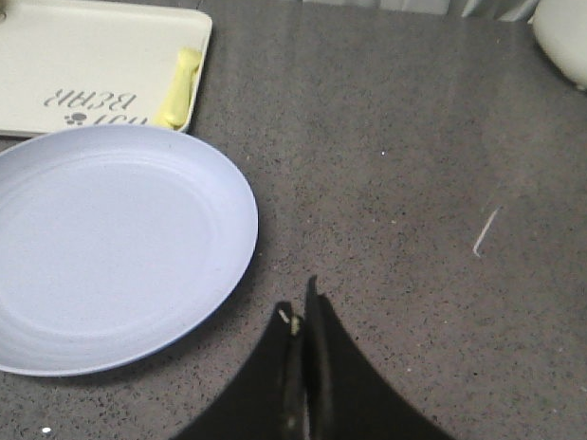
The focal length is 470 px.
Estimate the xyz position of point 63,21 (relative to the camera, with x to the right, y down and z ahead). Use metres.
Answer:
(-0.280, -0.241, 0.566)

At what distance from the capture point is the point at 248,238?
1.121ft

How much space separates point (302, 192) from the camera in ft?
1.365

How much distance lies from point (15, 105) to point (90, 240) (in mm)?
198

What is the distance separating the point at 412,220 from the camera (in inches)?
15.95

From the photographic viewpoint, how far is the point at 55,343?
0.299m

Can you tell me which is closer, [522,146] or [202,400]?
[202,400]

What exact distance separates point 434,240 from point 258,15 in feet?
1.361

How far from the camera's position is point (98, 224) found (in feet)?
1.212

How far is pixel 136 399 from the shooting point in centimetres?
28.7

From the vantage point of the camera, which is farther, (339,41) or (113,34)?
(339,41)

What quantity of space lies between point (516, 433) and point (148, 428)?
223 mm

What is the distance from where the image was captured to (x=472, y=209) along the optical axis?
1.383ft

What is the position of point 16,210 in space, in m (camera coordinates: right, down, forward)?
(-0.218, -0.007, 0.371)

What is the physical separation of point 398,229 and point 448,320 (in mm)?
87

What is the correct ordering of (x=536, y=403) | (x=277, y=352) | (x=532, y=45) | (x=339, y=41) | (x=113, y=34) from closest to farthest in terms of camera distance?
(x=277, y=352)
(x=536, y=403)
(x=113, y=34)
(x=339, y=41)
(x=532, y=45)

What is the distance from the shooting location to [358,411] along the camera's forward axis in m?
0.069

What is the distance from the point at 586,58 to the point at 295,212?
398mm

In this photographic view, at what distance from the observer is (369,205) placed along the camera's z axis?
1.354 ft

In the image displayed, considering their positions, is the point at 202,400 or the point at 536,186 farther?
the point at 536,186

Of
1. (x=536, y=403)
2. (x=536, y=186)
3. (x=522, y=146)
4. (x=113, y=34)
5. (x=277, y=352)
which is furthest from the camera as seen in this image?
(x=113, y=34)

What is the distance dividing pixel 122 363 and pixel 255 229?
12.5 centimetres

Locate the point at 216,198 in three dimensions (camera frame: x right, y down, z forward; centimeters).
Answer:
(-6.3, -1.8, 38.5)
